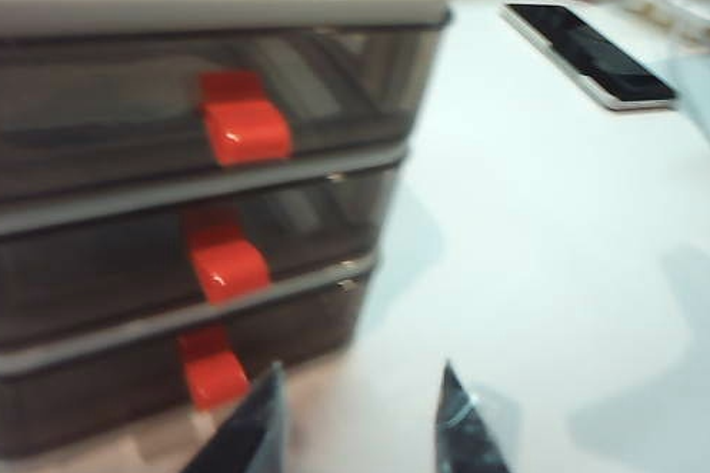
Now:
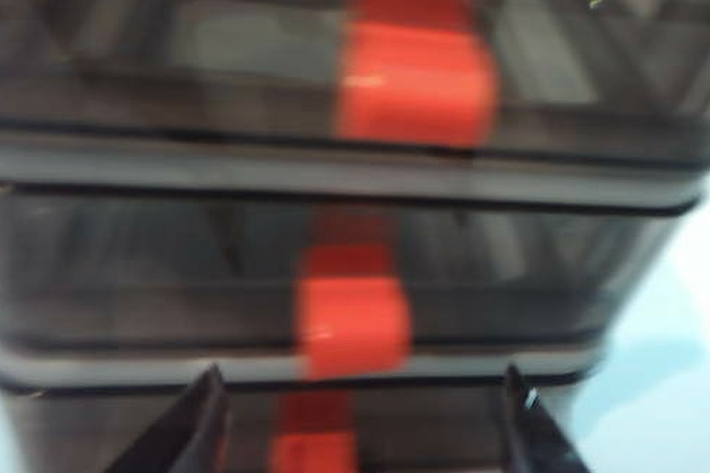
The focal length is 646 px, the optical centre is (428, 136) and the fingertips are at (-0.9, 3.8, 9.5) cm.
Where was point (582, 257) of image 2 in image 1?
[353, 203]
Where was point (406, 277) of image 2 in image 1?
[251, 239]
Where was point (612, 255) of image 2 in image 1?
[369, 197]
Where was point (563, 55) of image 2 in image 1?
[318, 85]
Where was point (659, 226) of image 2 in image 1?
[390, 174]
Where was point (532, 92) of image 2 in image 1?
[305, 113]
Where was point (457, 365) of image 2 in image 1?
[295, 285]
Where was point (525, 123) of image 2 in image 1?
[306, 134]
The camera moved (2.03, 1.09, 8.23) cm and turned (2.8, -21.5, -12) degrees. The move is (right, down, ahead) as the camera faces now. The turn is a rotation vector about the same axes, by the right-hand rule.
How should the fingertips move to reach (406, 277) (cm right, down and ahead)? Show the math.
Match in image 1: (251, 239)
Lens distortion: small
With the camera's turn undone = (251, 239) rotated by (-2.8, 21.5, 12) degrees = (476, 254)
Shift in x = 476 − 406 = 70 px
Pixels from centre = 476 − 428 = 48 px
Depth = (focal length × move right − pixels from centre × move ahead) ÷ shift = (646 × 2.03 − 48 × 8.23) ÷ 70 = (1311.38 − 395.04) ÷ 70 = 916.34 ÷ 70 = 13.1 cm
Right of the camera = (x − centre x) × depth ÷ focal length = (406 − 428) × 13.1 ÷ 646 = -0.4 cm
Down from the camera = (y − centre y) × depth ÷ focal length = (277 − 136) × 13.1 ÷ 646 = 2.9 cm
From the fingertips = (right, down, depth) − fingertips = (-0.4, 2.9, 13.1) − (-0.9, 3.8, 9.5) = (0.5, -0.9, 3.6) cm
Between the fingers? no
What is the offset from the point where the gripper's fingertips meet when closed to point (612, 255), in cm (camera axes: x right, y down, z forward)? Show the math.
Match in image 1: (369, 197)
Lens distortion: small, but the parallax is too slight for a reliable depth
Depth ≈ 12.7 cm
Right of the camera = (x − centre x) × depth ÷ focal length = (612 − 428) × 12.7 ÷ 646 = 3.6 cm
Down from the camera = (y − centre y) × depth ÷ focal length = (255 − 136) × 12.7 ÷ 646 = 2.3 cm
From the fingertips = (right, down, depth) − fingertips = (3.6, 2.3, 12.7) − (-0.9, 3.8, 9.5) = (4.5, -1.5, 3.2) cm
Between the fingers? no
